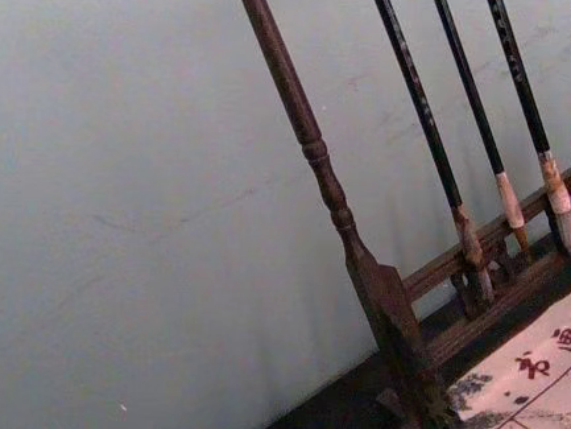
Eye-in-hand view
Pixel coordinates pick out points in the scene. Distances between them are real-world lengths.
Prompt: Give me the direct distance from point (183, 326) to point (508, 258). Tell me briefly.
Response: Best guess: 9.2 in.

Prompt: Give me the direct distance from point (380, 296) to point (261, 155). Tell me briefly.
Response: Best guess: 6.8 in.

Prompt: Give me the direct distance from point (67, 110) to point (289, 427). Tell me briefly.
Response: Best guess: 10.4 in.

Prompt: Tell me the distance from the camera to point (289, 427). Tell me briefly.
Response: Maybe 14.7 in.

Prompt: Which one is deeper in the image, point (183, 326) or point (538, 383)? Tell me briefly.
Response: Point (183, 326), by depth.

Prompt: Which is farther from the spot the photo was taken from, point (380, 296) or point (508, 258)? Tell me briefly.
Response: The more distant is point (508, 258).

